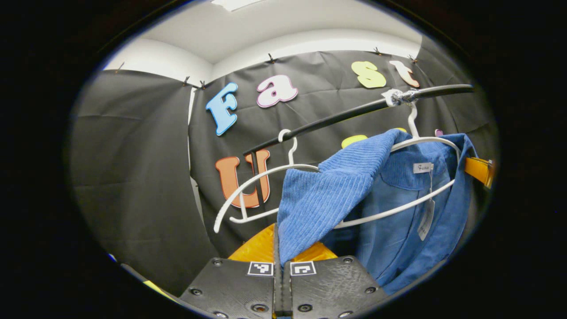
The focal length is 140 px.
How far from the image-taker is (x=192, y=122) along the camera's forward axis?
0.725 metres

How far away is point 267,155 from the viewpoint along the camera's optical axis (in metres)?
0.628

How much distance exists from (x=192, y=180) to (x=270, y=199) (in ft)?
1.558

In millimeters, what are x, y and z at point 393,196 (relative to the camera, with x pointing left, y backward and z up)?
(-145, -139, -50)

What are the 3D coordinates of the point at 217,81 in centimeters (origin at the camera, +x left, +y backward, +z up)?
(46.0, -75.6, 64.0)

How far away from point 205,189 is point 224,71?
5.432 feet

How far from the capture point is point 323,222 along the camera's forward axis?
93 millimetres

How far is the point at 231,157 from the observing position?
2.175ft

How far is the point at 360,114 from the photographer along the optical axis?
196 mm

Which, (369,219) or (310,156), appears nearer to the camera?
(369,219)

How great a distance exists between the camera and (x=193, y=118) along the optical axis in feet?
2.399

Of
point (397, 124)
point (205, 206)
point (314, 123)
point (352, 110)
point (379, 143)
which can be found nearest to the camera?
point (379, 143)

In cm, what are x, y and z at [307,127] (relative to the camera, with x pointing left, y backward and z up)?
(-4.8, -27.4, 8.1)

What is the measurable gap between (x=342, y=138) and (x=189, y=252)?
100.4 centimetres

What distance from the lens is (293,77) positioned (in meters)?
0.645

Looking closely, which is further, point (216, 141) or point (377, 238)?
point (216, 141)

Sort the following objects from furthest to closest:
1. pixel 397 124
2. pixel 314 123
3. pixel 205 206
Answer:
pixel 205 206, pixel 397 124, pixel 314 123

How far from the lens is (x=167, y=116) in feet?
1.845

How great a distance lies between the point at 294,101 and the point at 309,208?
644mm

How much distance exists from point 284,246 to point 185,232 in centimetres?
73.4

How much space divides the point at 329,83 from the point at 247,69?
21.32 inches

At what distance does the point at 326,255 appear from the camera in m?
0.073
